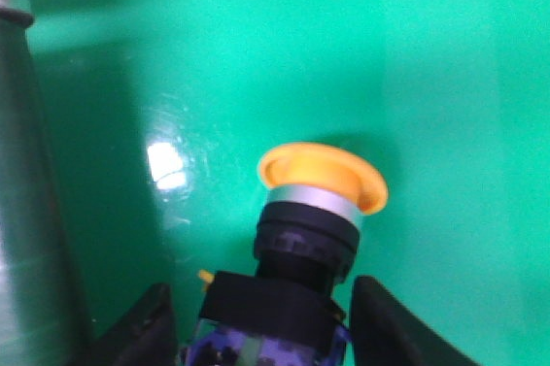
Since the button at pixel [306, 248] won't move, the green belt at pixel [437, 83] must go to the left in the image to meet it.
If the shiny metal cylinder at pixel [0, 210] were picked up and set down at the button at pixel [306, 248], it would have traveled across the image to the right.
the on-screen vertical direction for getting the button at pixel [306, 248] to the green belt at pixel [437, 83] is up
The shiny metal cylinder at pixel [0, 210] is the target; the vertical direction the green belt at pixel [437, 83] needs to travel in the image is down.
